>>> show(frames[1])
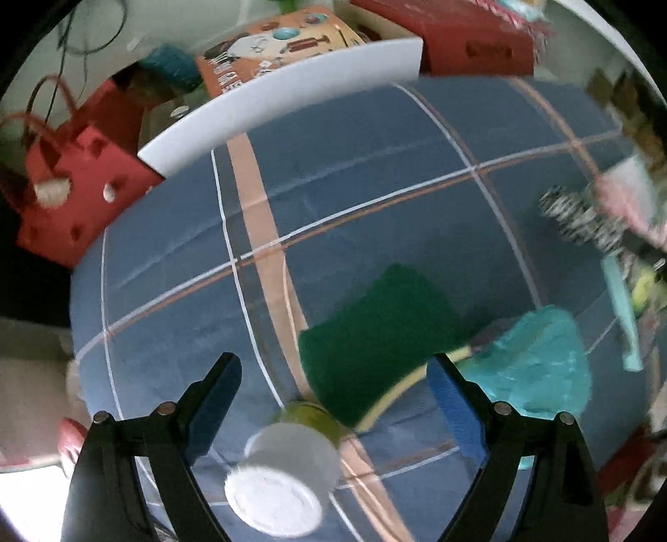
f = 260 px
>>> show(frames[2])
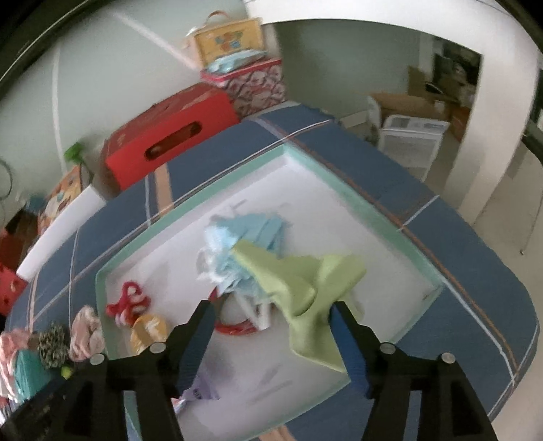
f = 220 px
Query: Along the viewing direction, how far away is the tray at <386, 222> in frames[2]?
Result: It's about 18.0 cm away.
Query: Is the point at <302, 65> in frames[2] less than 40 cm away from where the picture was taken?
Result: no
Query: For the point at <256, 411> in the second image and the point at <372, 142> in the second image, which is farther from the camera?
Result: The point at <372, 142> in the second image is farther.
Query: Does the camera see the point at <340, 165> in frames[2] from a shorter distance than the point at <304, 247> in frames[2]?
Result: no
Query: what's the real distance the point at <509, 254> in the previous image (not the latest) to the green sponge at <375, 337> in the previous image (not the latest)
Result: Approximately 14.6 cm.
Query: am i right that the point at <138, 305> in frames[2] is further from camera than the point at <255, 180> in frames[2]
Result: no
